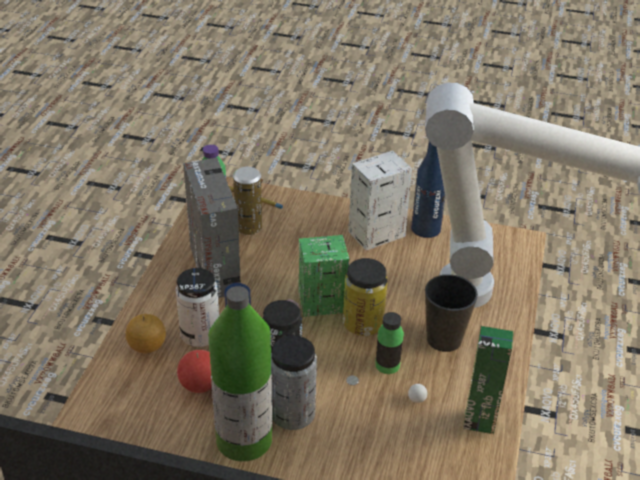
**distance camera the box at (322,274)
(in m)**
I'd say 1.67 meters.

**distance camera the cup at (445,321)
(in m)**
I'd say 1.61 meters.

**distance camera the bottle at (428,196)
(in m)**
I'd say 1.84 meters.

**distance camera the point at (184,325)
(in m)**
I'd say 1.64 meters.

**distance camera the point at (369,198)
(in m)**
I'd say 1.79 meters.

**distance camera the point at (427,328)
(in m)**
I'd say 1.66 meters.

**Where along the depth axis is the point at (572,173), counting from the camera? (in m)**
That's 3.31 meters.

